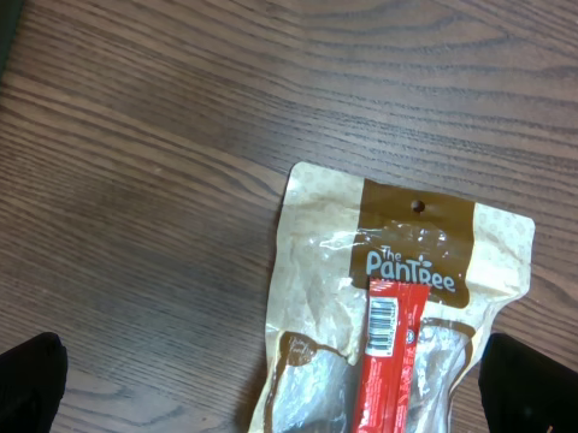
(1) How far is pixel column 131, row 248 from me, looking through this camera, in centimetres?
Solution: 23.2 centimetres
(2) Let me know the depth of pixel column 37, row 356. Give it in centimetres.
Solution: 8.0 centimetres
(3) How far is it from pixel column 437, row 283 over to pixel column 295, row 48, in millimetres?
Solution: 156 millimetres
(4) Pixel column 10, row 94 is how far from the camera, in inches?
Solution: 8.4 inches
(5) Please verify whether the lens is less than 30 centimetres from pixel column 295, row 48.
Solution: yes
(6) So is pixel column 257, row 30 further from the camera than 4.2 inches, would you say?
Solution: yes
